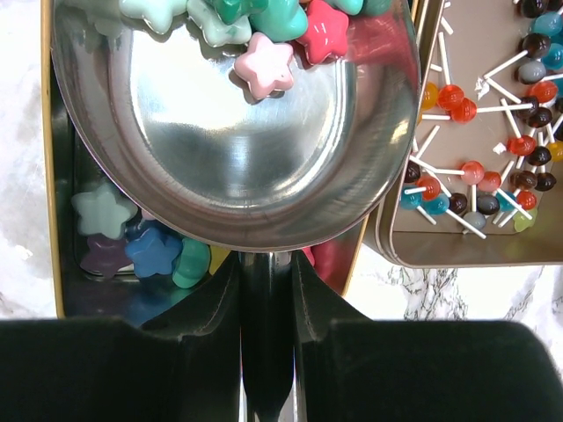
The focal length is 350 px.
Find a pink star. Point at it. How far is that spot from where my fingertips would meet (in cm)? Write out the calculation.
Where the fingertips would meet: pixel (269, 258), depth ≈ 14.9 cm
Pink star: pixel (262, 66), depth ≈ 13.1 cm
Ahead = object depth - fingertip depth = 13.1 - 14.9 = -1.8 cm
Right of the fingertips ≈ -0.2 cm
Down from the fingertips ≈ -7.6 cm
Total distance = √(ahead² + right² + down²) = √((-1.8)² + (-0.2)² + (-7.6)²) = 7.8 cm
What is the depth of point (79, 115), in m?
0.105
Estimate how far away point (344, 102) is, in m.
0.149
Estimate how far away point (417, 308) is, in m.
0.252
